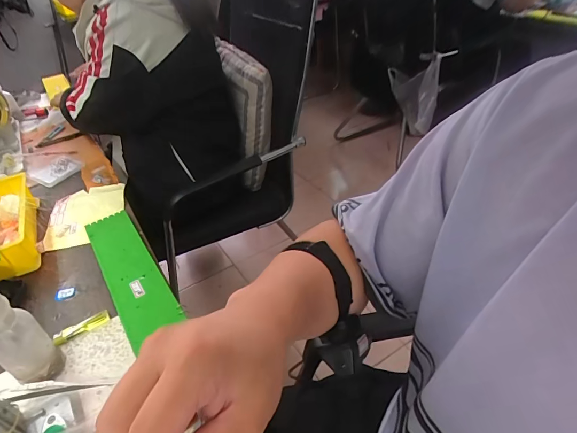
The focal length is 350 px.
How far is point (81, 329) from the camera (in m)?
0.496
